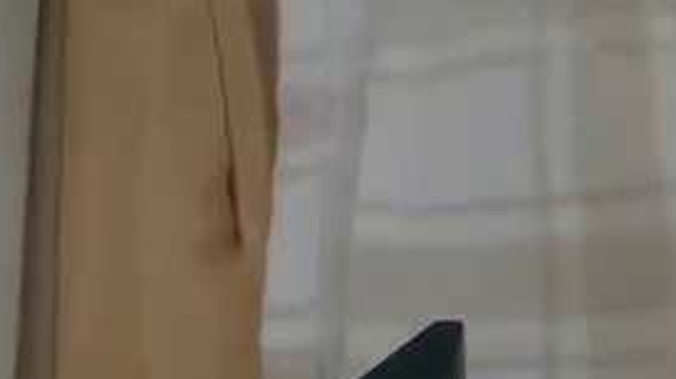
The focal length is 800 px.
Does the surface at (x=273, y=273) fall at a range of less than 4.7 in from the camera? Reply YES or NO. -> NO
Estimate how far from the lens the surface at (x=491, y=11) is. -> 218 mm
